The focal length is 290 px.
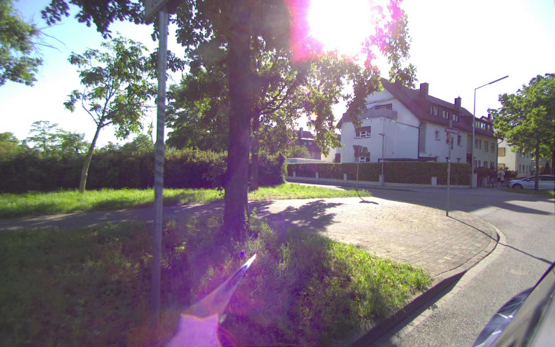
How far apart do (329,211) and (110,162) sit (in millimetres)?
13499

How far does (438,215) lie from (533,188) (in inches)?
822

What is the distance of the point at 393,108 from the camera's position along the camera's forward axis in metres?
30.6

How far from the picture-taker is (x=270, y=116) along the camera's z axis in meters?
13.2

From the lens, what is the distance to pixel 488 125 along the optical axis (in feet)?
138

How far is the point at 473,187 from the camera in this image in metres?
23.9

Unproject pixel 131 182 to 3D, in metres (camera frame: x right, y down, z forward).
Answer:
(-7.99, 0.66, 16.16)

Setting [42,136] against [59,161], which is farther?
[42,136]

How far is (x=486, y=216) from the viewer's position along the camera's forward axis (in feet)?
31.1

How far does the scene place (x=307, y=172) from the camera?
3514 cm

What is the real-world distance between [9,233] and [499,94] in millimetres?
43373

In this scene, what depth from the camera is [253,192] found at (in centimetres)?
1279

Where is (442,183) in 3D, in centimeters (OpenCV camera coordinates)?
(1426, 106, 2423)

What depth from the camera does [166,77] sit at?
2066 mm

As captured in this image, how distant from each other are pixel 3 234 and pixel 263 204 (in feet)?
20.9

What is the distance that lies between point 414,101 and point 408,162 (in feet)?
32.1

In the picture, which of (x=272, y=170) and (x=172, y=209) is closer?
(x=172, y=209)

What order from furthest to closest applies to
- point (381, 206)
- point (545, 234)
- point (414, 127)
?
point (414, 127)
point (381, 206)
point (545, 234)

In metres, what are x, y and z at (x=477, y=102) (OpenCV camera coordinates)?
(17.60, -5.61, 24.72)

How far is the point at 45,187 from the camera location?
15.0 meters

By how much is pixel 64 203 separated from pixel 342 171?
85.8 ft

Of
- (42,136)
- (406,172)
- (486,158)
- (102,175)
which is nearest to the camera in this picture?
(102,175)
